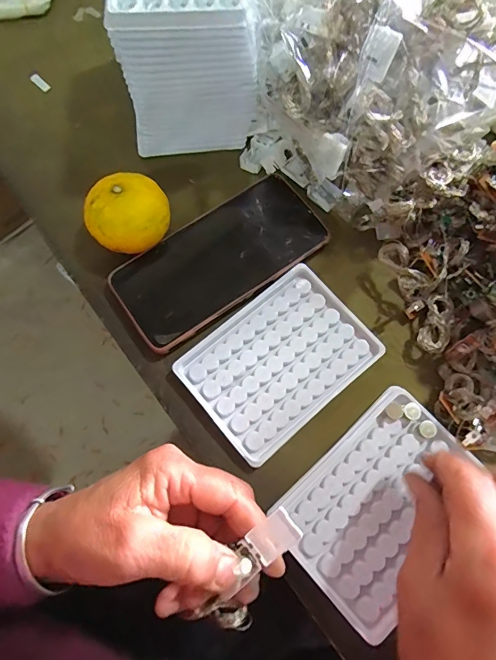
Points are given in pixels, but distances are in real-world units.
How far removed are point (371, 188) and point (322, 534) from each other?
252 mm

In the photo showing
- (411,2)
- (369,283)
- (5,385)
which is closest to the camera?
(411,2)

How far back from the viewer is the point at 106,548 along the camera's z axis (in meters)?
0.20

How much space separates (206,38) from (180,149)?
10.3cm

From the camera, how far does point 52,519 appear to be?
0.23 meters

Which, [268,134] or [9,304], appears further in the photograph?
[9,304]

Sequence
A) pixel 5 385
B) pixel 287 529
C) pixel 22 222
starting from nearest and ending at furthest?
pixel 287 529
pixel 5 385
pixel 22 222

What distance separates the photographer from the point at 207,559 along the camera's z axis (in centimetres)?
21.3

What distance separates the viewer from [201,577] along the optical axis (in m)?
0.21

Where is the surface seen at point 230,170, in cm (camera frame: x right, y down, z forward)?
(-1.5, -13.9, 36.2)

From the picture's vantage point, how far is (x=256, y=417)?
299mm

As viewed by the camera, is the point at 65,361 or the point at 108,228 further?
the point at 65,361

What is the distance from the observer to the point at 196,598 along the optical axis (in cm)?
23.0

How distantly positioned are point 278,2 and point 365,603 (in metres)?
0.39

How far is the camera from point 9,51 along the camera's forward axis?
39.6cm

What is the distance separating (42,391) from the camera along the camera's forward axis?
1.04 metres

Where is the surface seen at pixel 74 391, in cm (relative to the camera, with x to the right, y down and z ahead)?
(-42.9, 15.4, 103.0)

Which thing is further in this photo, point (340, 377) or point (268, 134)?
point (268, 134)

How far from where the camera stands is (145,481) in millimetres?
231

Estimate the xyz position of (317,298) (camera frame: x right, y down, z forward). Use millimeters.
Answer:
(54, -25, 323)

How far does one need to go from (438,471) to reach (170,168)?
31.5 centimetres

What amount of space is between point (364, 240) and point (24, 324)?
3.479ft

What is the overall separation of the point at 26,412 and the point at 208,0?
102.2cm
